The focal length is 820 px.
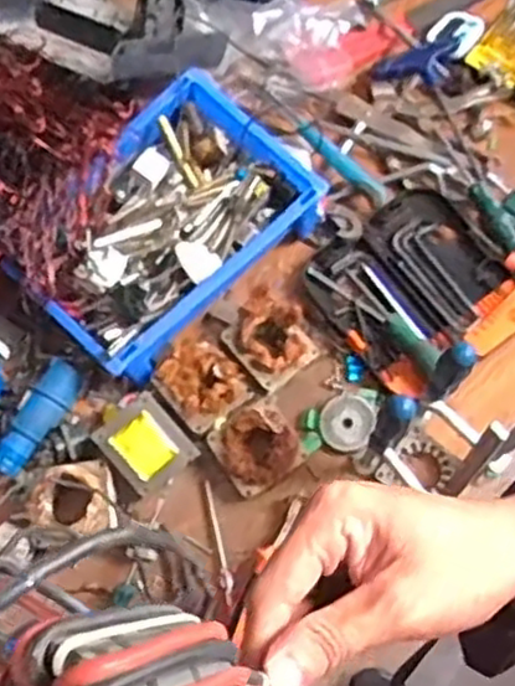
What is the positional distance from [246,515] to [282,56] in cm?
59.5

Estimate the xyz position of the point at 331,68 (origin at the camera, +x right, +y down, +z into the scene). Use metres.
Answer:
(0.099, -0.356, 1.104)

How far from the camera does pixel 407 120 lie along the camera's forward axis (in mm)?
1075

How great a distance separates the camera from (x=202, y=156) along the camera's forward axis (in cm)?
97.3

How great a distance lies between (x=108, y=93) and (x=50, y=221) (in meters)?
0.16

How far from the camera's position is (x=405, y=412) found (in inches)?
28.74

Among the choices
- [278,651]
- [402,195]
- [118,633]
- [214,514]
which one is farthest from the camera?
[402,195]

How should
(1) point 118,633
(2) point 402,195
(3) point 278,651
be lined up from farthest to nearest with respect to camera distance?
(2) point 402,195, (3) point 278,651, (1) point 118,633

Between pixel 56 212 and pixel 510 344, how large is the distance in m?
0.54

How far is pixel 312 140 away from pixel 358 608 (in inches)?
32.74

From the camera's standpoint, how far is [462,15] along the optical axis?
3.752 ft

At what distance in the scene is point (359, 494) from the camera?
304 millimetres

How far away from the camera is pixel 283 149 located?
0.97 m

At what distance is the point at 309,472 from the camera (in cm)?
89.6

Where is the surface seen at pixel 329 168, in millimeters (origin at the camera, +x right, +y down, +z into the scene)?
(89, -212, 1022)

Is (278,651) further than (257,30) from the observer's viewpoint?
No

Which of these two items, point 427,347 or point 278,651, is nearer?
point 278,651

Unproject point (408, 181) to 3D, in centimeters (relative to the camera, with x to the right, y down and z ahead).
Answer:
(19.2, -20.2, 104.5)

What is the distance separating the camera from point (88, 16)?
102.6cm

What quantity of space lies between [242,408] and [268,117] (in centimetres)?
40.3

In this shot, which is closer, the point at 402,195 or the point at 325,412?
the point at 325,412

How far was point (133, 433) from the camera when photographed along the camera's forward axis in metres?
0.85

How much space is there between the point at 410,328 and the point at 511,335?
4.67 inches
